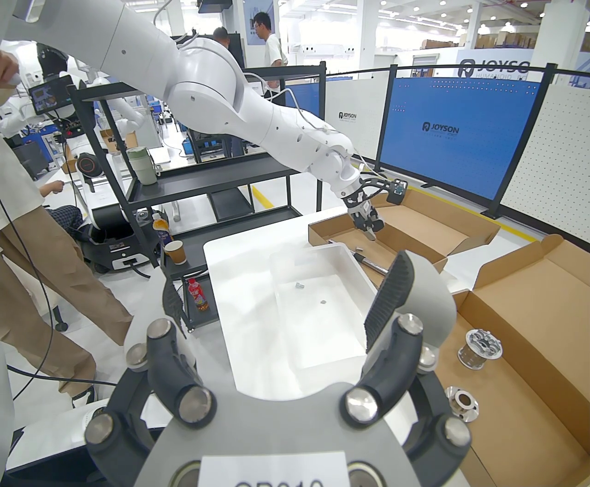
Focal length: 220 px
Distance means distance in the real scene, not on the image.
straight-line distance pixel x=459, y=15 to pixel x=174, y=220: 548.3 centimetres.
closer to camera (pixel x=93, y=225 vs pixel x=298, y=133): Pixel x=298, y=133.
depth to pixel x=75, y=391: 88.0 centimetres.
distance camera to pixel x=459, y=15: 323.5 centimetres.
